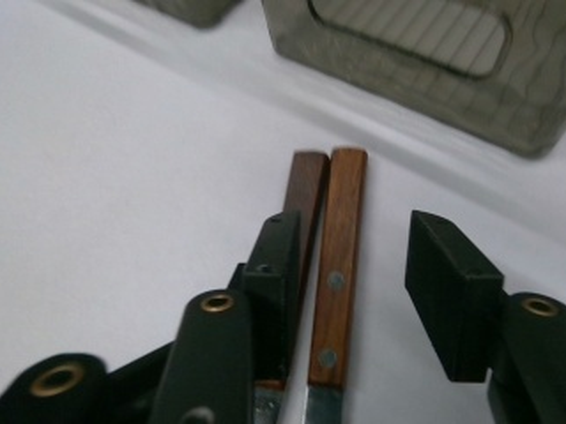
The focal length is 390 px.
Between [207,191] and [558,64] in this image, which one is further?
[207,191]

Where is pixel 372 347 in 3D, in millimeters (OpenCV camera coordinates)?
(33, 50, 139)

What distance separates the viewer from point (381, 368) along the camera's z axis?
0.14 meters

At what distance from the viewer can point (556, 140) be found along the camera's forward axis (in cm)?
14.6

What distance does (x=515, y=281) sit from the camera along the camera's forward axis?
137mm

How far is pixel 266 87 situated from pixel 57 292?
0.440ft

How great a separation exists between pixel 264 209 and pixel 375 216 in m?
0.05

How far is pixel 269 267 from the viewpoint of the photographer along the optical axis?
7.8cm

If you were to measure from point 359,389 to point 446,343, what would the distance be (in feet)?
0.22

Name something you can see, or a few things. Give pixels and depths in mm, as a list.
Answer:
- lighter wooden handle [336, 265]: 146 mm
- darker handle [305, 189]: 161 mm

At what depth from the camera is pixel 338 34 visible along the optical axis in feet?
0.56

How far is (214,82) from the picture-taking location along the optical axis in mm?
208

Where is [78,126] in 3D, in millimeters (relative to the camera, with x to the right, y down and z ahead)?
(-107, -45, 212)

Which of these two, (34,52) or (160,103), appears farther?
(34,52)

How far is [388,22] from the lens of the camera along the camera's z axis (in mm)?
150

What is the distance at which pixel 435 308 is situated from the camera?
0.08m

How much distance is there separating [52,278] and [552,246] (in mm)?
205
